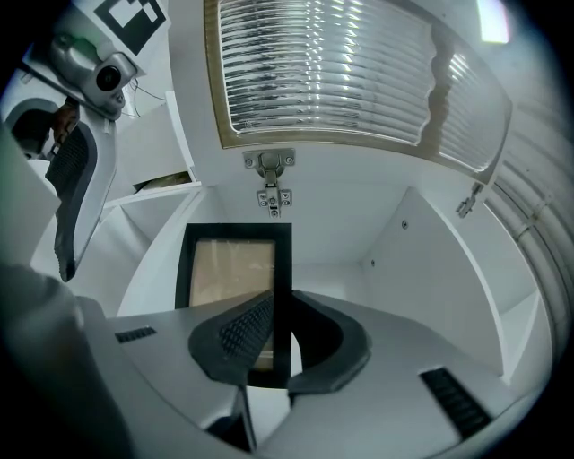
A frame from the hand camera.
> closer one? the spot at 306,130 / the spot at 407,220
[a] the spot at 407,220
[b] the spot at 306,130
b
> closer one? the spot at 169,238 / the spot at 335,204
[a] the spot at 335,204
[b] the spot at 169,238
b
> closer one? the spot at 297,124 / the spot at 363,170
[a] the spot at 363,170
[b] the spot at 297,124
b
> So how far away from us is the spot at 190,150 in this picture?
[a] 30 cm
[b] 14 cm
b
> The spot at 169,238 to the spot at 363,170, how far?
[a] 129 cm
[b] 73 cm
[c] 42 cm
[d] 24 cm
d
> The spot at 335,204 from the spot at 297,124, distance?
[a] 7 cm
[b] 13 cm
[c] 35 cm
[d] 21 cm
b
